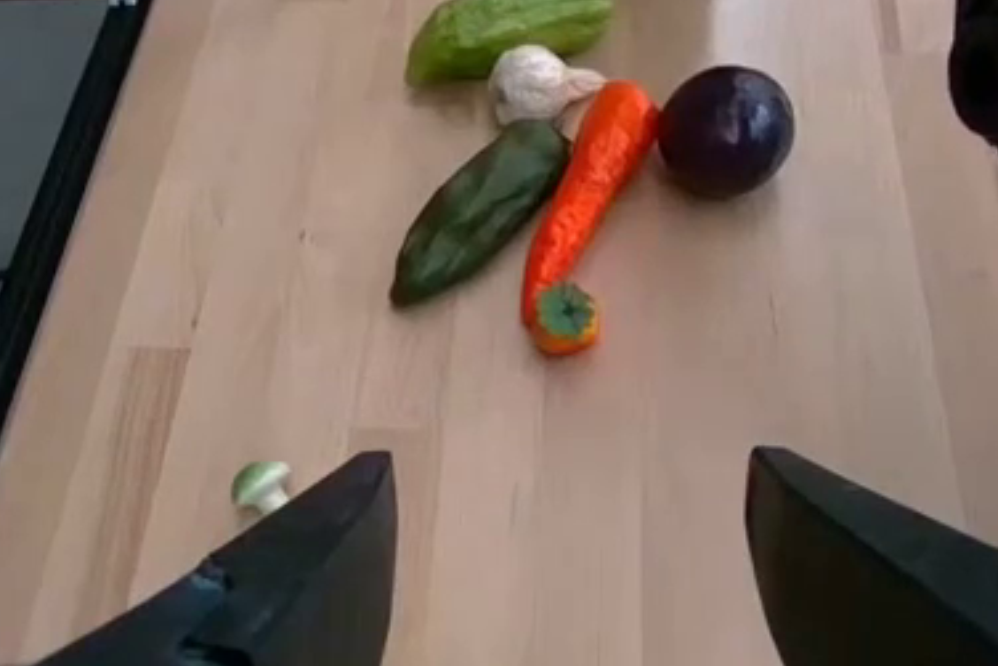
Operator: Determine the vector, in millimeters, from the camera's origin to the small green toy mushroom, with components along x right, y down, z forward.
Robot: (-102, 61, 400)
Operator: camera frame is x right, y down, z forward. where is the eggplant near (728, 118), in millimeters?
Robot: (125, -116, 434)
